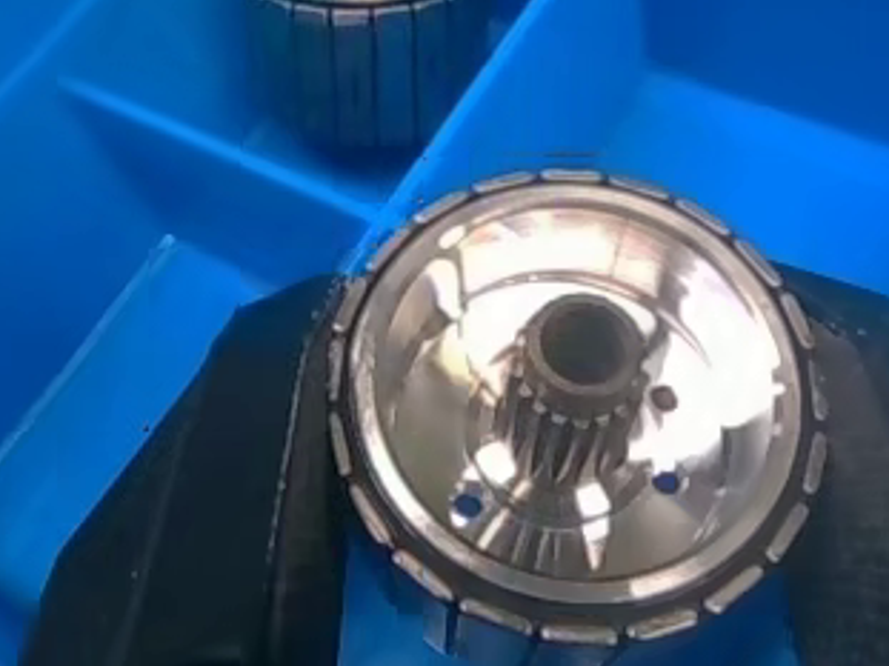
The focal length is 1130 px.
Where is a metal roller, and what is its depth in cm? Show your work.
Location: (578, 438)
Endpoints: (467, 191), (688, 634)
Size in the image = √((688 - 467)² + (634 - 191)²) = 495 px
Physical size ≈ 3.7 cm
Distance from the camera = focal length · physical size / size in the image = 1130 · 3.7 / 495 = 8.4 cm
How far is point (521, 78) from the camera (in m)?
0.129
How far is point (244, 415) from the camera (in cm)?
7.3
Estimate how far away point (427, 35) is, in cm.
14.5
